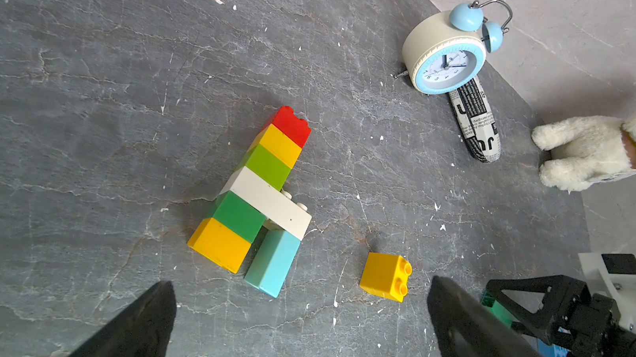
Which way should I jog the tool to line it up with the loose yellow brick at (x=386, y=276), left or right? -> right
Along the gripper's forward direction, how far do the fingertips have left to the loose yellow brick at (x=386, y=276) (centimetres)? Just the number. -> 9.5
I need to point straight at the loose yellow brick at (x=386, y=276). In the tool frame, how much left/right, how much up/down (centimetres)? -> right: 7.2, then down: 10.7
